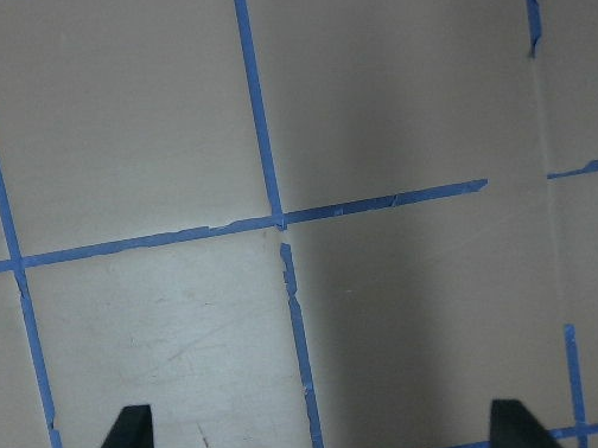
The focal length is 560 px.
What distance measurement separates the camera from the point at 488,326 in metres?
0.510

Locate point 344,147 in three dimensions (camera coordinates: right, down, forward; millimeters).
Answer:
(40, -67, 484)

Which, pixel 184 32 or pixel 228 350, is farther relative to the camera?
pixel 228 350

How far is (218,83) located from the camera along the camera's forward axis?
1.551 feet

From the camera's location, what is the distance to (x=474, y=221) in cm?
49.5

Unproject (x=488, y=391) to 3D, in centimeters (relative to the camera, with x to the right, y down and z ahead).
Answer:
(17.4, 15.5, 51.9)

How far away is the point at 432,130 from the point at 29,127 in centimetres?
35.1

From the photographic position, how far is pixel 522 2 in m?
0.466

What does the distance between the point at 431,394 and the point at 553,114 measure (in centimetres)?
27.2

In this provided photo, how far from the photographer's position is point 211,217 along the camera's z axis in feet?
1.613

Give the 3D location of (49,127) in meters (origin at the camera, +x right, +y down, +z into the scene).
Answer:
(-0.218, -0.084, 0.476)

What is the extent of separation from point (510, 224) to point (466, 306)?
83 millimetres

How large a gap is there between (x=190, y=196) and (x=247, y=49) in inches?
5.37

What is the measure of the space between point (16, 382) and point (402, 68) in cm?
45.3

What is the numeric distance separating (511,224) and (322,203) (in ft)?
0.553

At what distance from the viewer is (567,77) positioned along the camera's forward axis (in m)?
0.476

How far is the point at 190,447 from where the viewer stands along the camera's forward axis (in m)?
0.524

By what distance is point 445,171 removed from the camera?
0.488m

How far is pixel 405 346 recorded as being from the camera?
51.2 cm
